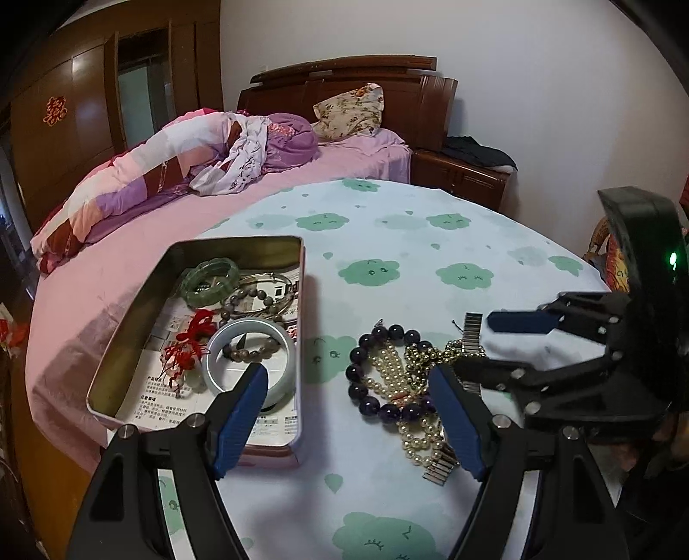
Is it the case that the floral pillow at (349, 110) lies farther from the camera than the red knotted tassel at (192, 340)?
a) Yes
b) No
a)
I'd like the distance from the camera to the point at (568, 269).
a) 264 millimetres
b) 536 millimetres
a)
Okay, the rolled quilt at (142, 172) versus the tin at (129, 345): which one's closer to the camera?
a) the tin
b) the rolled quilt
a)
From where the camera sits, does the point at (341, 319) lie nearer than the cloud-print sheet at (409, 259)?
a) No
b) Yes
b)
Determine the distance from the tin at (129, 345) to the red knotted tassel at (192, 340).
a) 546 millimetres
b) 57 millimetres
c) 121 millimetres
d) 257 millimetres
b)
